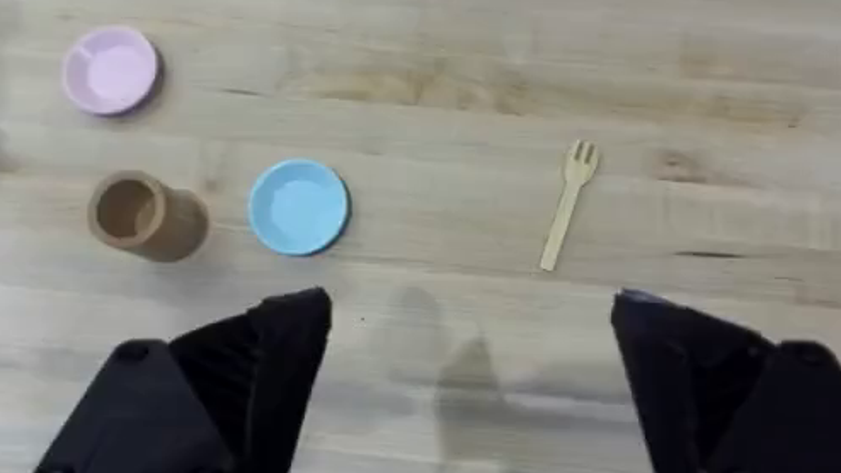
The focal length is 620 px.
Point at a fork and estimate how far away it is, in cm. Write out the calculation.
Pixel: (569, 203)
Edge pixels: (556, 266), (586, 142)
Span in pixels = √((586 - 556)² + (266 - 142)²) = 128 px
Physical span ≈ 10.5 cm
Depth = focal length · physical span / span in pixels = 620 · 10.5 / 128 = 50.9 cm
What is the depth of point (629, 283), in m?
0.485
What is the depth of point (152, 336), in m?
0.488
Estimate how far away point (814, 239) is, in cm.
49.0
